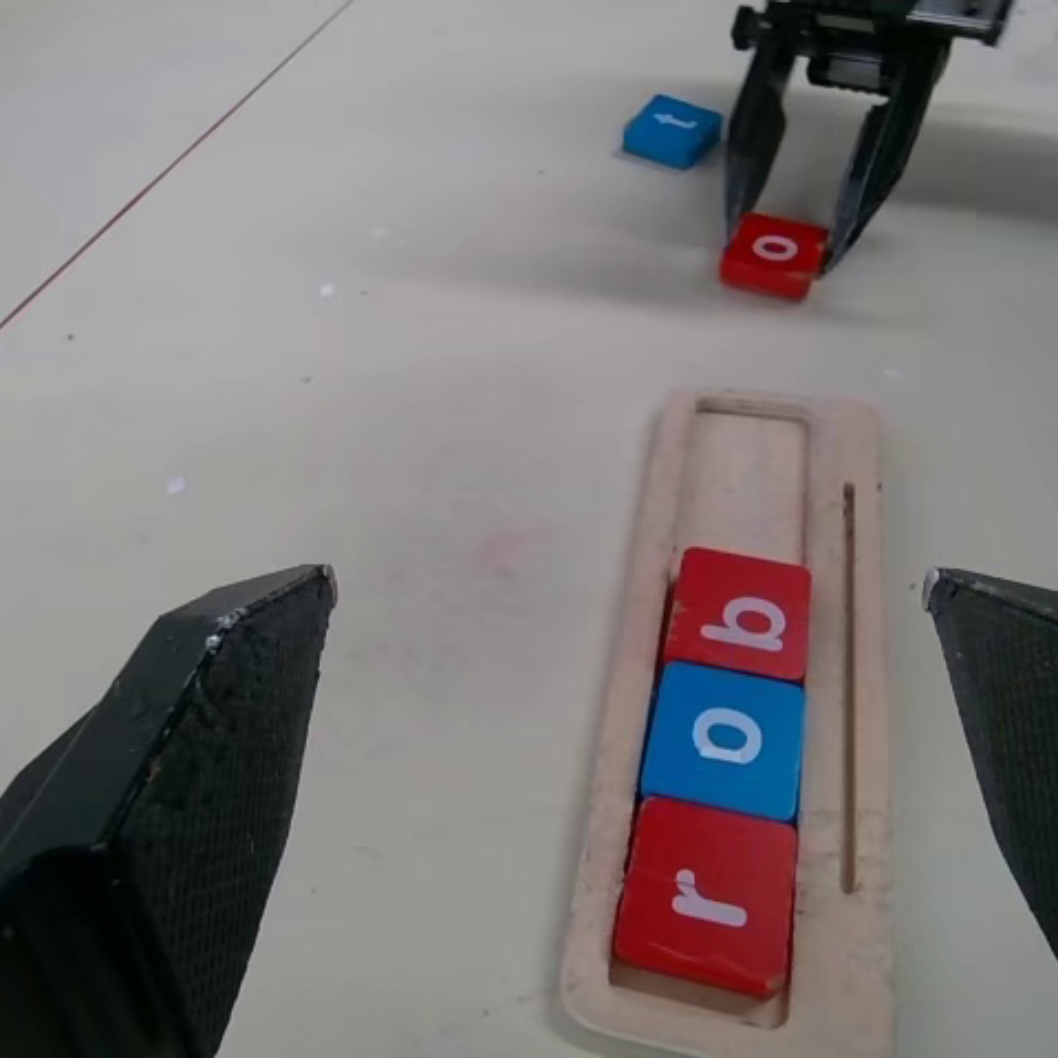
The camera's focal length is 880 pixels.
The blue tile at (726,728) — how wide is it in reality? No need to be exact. 3 centimeters
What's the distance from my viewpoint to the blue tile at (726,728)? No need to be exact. 18 centimeters
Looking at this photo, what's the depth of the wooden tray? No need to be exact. 23 centimeters
